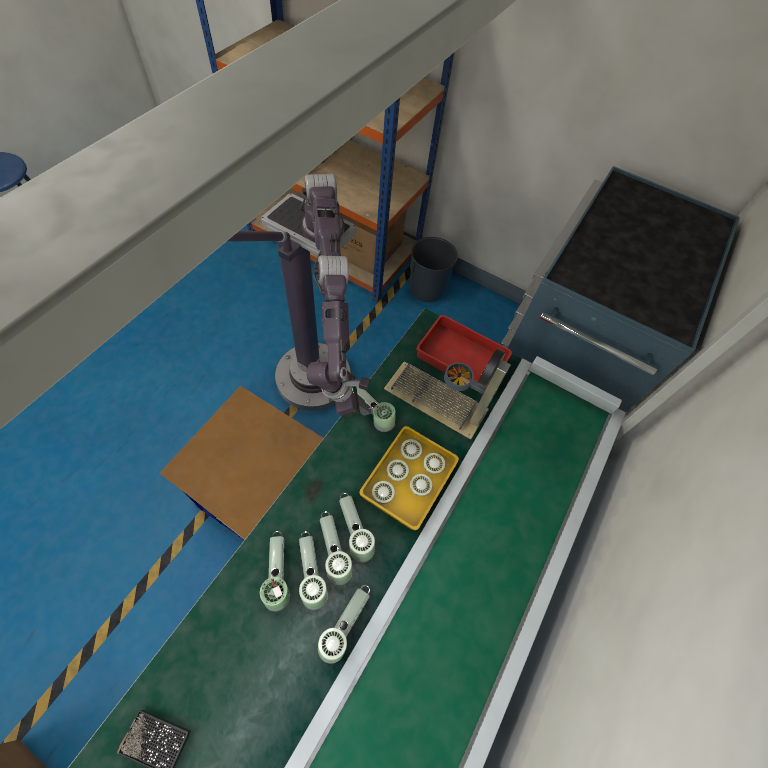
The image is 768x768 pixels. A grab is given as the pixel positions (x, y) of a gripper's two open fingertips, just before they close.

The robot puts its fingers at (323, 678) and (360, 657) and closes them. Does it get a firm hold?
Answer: No

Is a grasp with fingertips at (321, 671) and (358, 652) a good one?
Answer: No

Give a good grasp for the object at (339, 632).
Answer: [[318, 659], [346, 629]]

